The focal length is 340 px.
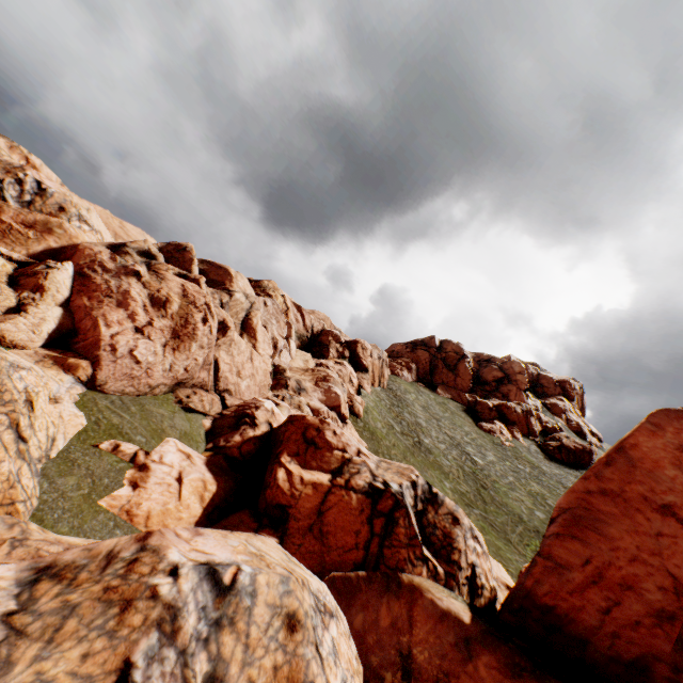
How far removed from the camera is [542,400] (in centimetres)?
7400

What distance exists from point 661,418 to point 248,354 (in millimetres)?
21732

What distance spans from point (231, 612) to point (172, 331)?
13182 millimetres

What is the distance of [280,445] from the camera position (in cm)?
1542

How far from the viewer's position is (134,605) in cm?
489

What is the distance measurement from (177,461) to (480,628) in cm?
1107

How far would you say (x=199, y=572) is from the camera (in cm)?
575

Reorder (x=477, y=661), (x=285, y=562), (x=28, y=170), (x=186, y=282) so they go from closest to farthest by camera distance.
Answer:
(x=285, y=562) → (x=477, y=661) → (x=186, y=282) → (x=28, y=170)

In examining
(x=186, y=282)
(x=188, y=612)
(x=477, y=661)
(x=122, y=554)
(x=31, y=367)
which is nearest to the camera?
(x=188, y=612)

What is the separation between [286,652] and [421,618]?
5486 millimetres

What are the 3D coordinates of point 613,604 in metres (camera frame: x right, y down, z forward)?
(9.46, 9.16, 11.89)

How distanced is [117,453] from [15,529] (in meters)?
3.84

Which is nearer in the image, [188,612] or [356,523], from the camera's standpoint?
[188,612]

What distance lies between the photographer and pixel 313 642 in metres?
6.24

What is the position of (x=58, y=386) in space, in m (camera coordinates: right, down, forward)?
(-9.87, 1.58, 11.89)

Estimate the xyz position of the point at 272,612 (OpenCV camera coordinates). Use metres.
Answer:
(-1.23, 4.85, 6.12)

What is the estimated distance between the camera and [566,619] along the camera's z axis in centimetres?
1193

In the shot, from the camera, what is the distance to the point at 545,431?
204 feet

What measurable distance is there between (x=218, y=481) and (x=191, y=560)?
8263 millimetres

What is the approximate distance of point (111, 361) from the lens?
13.9 meters

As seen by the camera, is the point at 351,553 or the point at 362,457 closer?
the point at 351,553

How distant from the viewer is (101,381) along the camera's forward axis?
1344 cm

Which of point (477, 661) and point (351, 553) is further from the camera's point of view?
point (351, 553)
